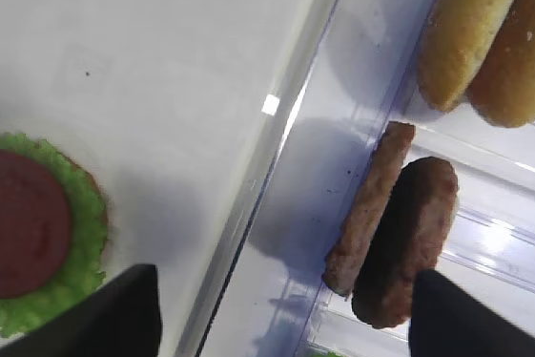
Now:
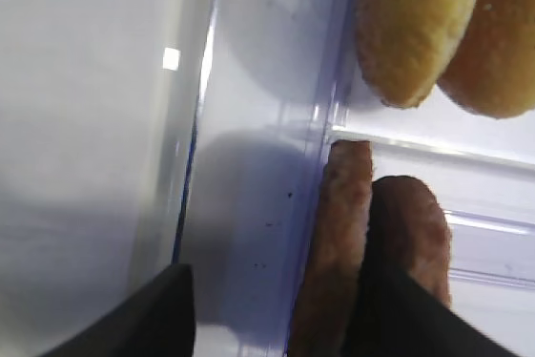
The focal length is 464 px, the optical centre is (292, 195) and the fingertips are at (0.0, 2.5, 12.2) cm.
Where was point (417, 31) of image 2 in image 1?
[456, 52]
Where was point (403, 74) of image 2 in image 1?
[444, 81]
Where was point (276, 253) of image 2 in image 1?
[329, 214]
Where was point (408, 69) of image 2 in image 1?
[448, 77]
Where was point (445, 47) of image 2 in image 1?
[473, 64]
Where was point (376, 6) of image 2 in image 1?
[434, 36]
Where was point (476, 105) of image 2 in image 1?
[492, 114]
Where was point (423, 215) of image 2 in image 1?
[445, 172]
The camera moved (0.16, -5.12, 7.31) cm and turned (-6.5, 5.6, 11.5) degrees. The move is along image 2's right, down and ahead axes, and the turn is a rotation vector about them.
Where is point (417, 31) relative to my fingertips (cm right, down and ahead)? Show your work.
Match in image 1: (456, 52)
Lens distortion: small
Without the rotation = (456, 52) rotated by (6.5, -5.6, -11.5) degrees = (376, -29)
Parallax in y = -29 - 31 = -60 px
Pixels from centre = -29 - 195 = -224 px
Depth = (focal length · move down - pixels from centre · move ahead) / parallax = (464 · (-5.12) - (-224) · 7.31) / (-60) = (-2375.68 - (-1637.44)) / (-60) = -738.24 / (-60) = 12.3 cm
Right of the camera = (x - centre x) · depth / focal length = (417 - 292) · 12.3 / 464 = 3.3 cm
Down from the camera = (y - centre y) · depth / focal length = (31 - 195) · 12.3 / 464 = -4.3 cm
From the fingertips = (right, down, depth) - fingertips = (3.3, -4.3, 12.3) - (0.0, 2.5, 12.2) = (3.3, -6.8, 0.1) cm
Would the fingertips close on that exact spot? no
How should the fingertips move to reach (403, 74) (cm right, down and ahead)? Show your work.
Match in image 1: (444, 81)
Lens distortion: small
Without the rotation = (444, 81) rotated by (6.5, -5.6, -11.5) degrees = (369, 3)
Parallax in y = 3 - 74 = -71 px
Pixels from centre = 3 - 195 = -192 px
Depth = (focal length · move down - pixels from centre · move ahead) / parallax = (464 · (-5.12) - (-192) · 7.31) / (-71) = (-2375.68 - (-1403.52)) / (-71) = -972.16 / (-71) = 13.7 cm
Right of the camera = (x - centre x) · depth / focal length = (403 - 292) · 13.7 / 464 = 3.3 cm
Down from the camera = (y - centre y) · depth / focal length = (74 - 195) · 13.7 / 464 = -3.6 cm
From the fingertips = (right, down, depth) - fingertips = (3.3, -3.6, 13.7) - (0.0, 2.5, 12.2) = (3.3, -6.1, 1.5) cm
Would the fingertips close on that exact spot? no
